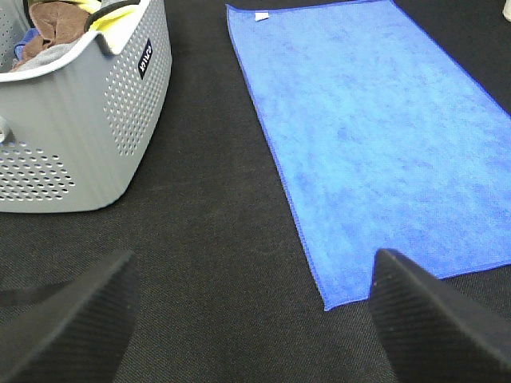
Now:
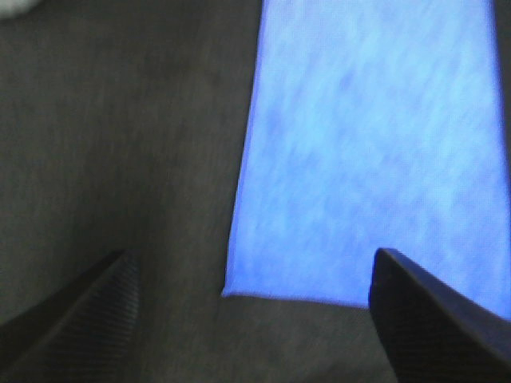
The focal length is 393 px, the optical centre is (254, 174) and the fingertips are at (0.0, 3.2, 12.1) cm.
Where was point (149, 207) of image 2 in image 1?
[244, 272]
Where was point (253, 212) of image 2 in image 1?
[319, 245]
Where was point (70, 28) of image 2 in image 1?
[152, 192]
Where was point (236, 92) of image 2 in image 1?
[268, 177]
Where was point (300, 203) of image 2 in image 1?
[352, 224]
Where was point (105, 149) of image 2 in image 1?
[200, 248]
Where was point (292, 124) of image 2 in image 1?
[316, 176]
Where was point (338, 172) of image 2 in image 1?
[370, 192]
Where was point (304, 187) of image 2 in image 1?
[349, 212]
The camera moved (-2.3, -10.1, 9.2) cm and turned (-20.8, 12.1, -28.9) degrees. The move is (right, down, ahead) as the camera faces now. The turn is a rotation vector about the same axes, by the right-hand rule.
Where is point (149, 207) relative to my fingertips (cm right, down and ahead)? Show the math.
Match in image 1: (244, 272)
Lens distortion: small
With the camera's turn undone = (244, 272) rotated by (20.8, -12.1, 28.9) degrees = (151, 95)
Parallax in y = 95 - 207 = -112 px
Pixels from centre = 95 - 174 = -79 px
Depth = (focal length * move down - pixels from centre * move ahead) / parallax = (393 * (-10.1) - (-79) * 9.2) / (-112) = (-3969.3 - (-726.8)) / (-112) = -3242.5 / (-112) = 29.0 cm
Right of the camera = (x - centre x) * depth / focal length = (149 - 254) * 29.0 / 393 = -7.7 cm
Down from the camera = (y - centre y) * depth / focal length = (207 - 174) * 29.0 / 393 = 2.4 cm
Offset = (right, down, depth) - fingertips = (-7.7, 2.4, 29.0) - (0.0, 3.2, 12.1) = (-7.7, -0.8, 16.9) cm
If I closed now, would that point be between the fingertips? no
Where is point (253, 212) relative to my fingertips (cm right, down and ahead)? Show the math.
Match in image 1: (319, 245)
Lens distortion: small
With the camera's turn undone = (319, 245) rotated by (20.8, -12.1, 28.9) degrees = (232, 108)
Parallax in y = 108 - 212 = -104 px
Pixels from centre = 108 - 174 = -66 px
Depth = (focal length * move down - pixels from centre * move ahead) / parallax = (393 * (-10.1) - (-66) * 9.2) / (-104) = (-3969.3 - (-607.2)) / (-104) = -3362.1 / (-104) = 32.3 cm
Right of the camera = (x - centre x) * depth / focal length = (253 - 254) * 32.3 / 393 = -0.1 cm
Down from the camera = (y - centre y) * depth / focal length = (212 - 174) * 32.3 / 393 = 3.1 cm
Offset = (right, down, depth) - fingertips = (-0.1, 3.1, 32.3) - (0.0, 3.2, 12.1) = (-0.1, -0.1, 20.2) cm
If I closed now, would that point be between the fingertips? no
